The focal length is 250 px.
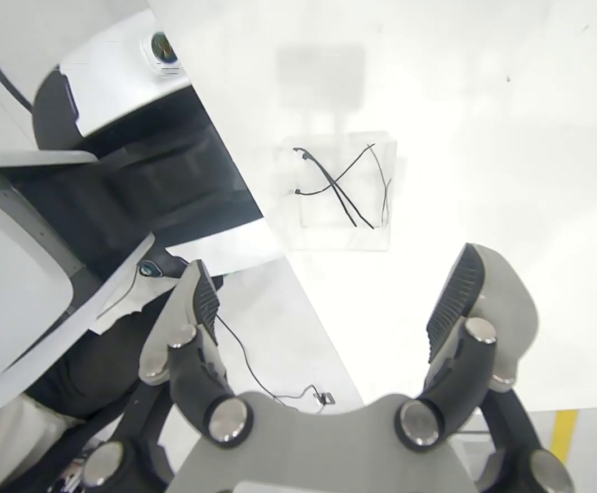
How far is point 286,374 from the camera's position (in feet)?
5.143

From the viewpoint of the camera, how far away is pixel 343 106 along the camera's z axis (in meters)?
0.201

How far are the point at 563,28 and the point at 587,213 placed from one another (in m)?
0.147

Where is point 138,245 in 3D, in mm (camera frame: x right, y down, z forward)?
(-357, -3, 610)

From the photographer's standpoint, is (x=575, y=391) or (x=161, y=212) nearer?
(x=575, y=391)

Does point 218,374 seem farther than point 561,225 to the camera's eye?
No

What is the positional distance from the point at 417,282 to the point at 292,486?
0.256m

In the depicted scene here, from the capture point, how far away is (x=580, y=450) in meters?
1.293

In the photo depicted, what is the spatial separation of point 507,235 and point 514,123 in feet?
0.331

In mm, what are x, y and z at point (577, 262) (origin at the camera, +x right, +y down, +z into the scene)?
(271, 15, 213)

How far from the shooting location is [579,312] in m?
0.237

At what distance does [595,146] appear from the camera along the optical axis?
0.168 meters

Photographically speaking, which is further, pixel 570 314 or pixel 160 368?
pixel 570 314

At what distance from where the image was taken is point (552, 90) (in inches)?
6.30

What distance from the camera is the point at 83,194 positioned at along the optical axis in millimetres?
554

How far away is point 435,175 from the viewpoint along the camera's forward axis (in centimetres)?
20.8

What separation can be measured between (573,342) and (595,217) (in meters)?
0.162
